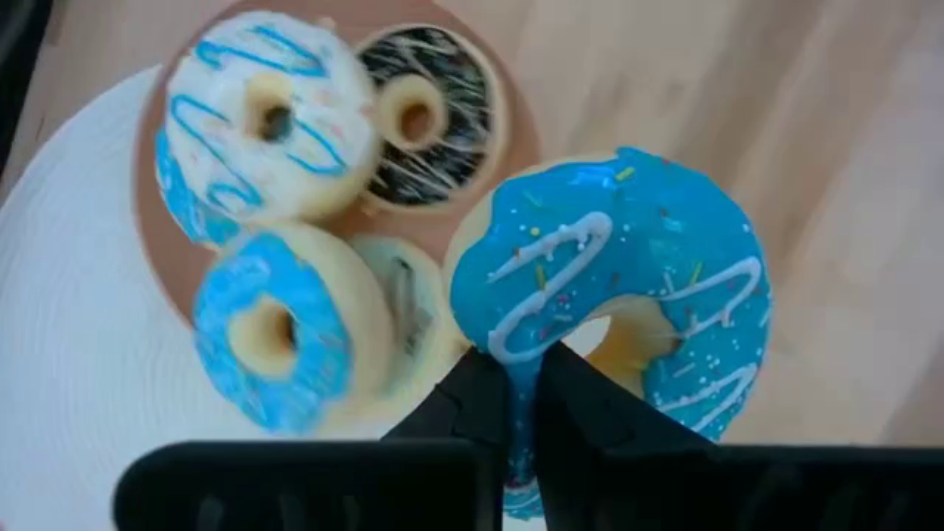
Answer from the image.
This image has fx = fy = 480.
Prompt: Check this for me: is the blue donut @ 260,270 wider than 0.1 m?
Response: No.

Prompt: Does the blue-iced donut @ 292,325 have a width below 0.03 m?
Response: No.

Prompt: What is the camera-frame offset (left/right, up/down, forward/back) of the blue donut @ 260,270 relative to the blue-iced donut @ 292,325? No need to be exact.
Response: Left: 0.01 m, up: 0.02 m and back: 0.01 m.

